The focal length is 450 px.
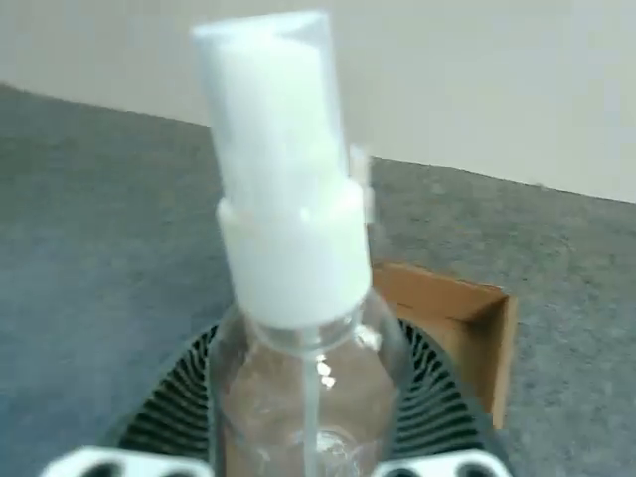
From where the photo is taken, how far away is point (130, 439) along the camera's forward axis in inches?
3.04

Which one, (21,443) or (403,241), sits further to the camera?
(403,241)

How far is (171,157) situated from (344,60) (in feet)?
0.659

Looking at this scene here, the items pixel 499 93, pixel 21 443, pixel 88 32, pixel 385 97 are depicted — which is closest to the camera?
pixel 21 443

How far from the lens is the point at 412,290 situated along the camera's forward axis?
300 millimetres

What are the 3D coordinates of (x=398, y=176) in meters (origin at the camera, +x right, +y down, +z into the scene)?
(0.064, -0.058, 0.412)

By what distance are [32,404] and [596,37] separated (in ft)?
1.463

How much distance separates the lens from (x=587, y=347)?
29.0 centimetres

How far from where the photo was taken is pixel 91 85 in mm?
509

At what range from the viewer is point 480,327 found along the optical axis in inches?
11.76

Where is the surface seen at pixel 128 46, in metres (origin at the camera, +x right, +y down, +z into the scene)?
(-0.202, -0.194, 0.452)

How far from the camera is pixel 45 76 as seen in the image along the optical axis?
1.724 feet

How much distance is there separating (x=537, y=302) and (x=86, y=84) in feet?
1.685

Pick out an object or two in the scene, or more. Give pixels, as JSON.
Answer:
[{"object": "clear spray bottle", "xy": [295, 353]}]

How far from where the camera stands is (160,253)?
37.0 cm

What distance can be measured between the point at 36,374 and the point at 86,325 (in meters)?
0.043

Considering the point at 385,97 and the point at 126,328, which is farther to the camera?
the point at 385,97

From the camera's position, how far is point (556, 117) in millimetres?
348
